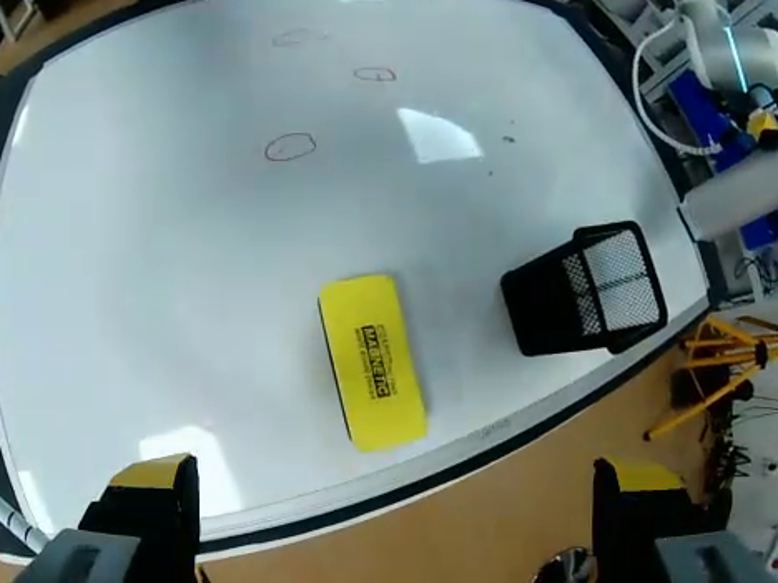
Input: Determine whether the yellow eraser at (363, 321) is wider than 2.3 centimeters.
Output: yep
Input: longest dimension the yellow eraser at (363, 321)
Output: ~10.9 centimeters
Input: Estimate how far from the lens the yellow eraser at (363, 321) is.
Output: ~21.8 centimeters
